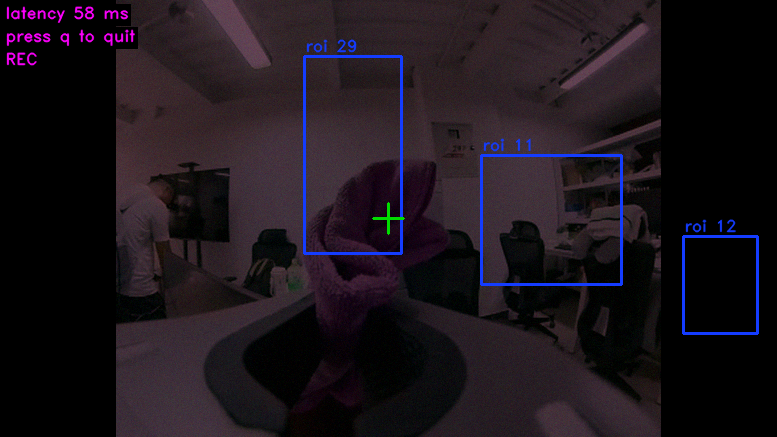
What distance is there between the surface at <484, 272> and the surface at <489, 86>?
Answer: The segment joining the surface at <484, 272> and the surface at <489, 86> has a length of 1.97 m.
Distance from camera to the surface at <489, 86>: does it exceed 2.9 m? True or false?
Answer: false
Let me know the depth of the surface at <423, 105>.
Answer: The distance between the camera and the surface at <423, 105> comes out to 1.81 m.
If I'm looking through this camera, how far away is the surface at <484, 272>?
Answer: The z-distance from the camera to the surface at <484, 272> is 1.96 m.
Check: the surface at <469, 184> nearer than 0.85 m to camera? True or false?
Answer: false
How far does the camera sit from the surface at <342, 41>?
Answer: The photo places the surface at <342, 41> at a depth of 1.37 m.
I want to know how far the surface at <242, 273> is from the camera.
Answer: From where the picture was taken, the surface at <242, 273> is about 1.69 m away.
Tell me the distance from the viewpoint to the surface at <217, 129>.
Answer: By my estimate, the surface at <217, 129> is 1.62 m from the camera.
